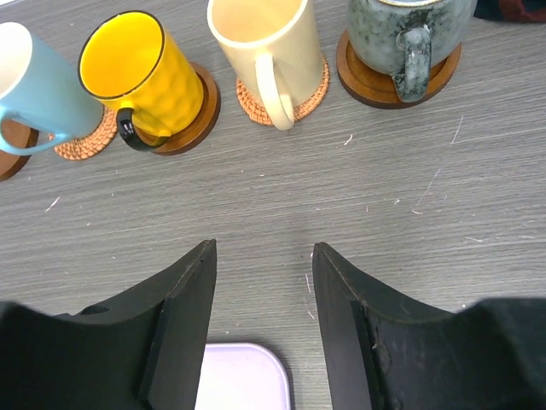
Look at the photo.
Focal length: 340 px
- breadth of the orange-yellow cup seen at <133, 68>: 80 millimetres
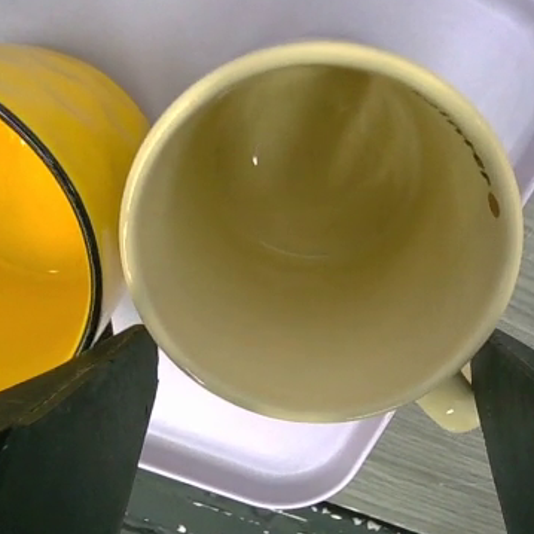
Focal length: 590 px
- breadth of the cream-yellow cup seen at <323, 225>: 77 millimetres
